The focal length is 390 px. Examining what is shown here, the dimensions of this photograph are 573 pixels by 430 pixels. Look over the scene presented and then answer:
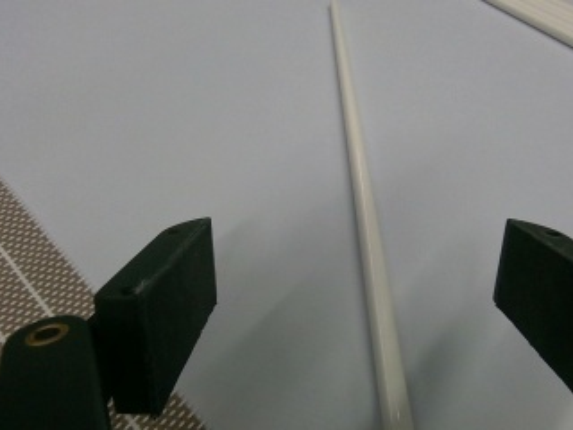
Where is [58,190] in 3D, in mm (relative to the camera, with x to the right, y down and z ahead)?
(-83, -9, 150)

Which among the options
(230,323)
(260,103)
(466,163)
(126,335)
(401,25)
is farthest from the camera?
(401,25)

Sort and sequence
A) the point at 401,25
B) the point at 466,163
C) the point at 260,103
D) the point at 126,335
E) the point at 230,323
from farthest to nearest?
the point at 401,25 → the point at 260,103 → the point at 466,163 → the point at 230,323 → the point at 126,335

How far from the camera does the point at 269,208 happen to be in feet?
0.47

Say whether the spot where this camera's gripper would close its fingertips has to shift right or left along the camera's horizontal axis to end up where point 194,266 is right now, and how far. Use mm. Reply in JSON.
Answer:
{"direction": "left", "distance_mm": 40}

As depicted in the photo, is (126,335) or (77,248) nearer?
(126,335)

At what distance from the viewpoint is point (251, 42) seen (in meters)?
0.19

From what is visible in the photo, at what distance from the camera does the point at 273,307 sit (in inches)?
4.90

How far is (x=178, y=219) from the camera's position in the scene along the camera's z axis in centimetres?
14.2

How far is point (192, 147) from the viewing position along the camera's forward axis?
15.9 cm

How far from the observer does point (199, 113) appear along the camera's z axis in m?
0.17

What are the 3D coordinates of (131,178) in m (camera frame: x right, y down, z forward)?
(-0.058, -0.014, 0.152)

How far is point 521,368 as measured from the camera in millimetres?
111

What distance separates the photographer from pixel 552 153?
0.15 meters

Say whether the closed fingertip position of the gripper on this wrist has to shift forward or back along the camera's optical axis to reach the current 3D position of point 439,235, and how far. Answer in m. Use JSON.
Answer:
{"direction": "forward", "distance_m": 0.023}

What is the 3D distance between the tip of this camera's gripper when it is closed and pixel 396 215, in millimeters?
35

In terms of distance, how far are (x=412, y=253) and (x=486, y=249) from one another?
2.6 centimetres

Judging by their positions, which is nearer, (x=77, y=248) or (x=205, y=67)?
(x=77, y=248)

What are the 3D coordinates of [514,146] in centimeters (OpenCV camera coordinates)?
(9.5, -2.9, 15.3)

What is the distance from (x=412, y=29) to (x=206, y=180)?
0.437 ft

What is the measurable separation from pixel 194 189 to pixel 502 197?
0.382ft

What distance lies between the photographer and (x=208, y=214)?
0.14m

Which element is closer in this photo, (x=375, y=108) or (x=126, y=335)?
(x=126, y=335)

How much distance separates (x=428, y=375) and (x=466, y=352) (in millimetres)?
14

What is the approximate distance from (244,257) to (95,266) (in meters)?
0.05

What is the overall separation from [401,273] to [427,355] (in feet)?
0.09

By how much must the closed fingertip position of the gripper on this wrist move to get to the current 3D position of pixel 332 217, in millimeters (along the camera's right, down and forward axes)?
(-3, -7, 28)
